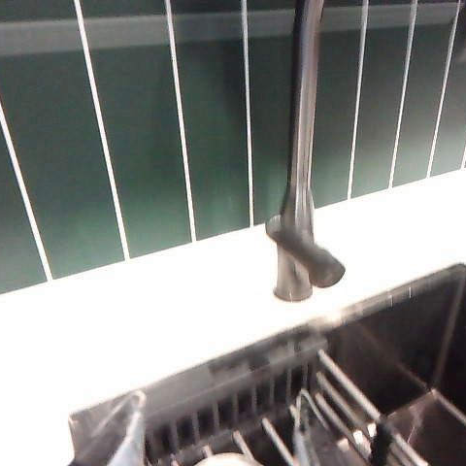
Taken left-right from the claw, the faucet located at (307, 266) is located 4.9 centimeters to the right.
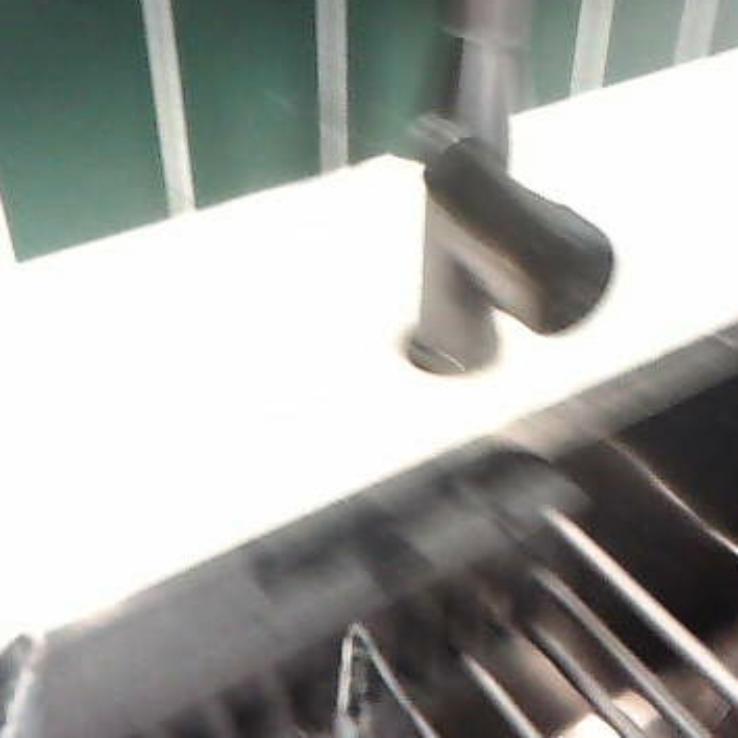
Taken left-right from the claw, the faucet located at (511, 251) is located 8.6 centimeters to the right.
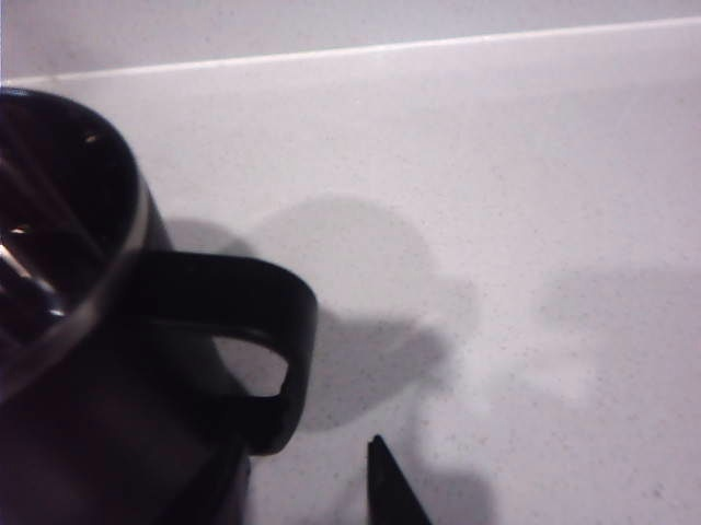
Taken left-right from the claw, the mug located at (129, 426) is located 3.9 centimeters to the left.
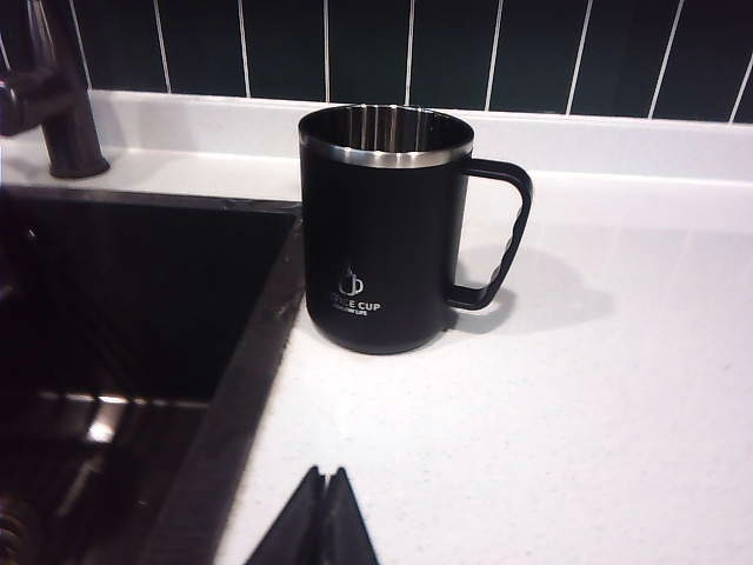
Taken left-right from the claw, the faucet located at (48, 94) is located 26.0 centimeters to the left.
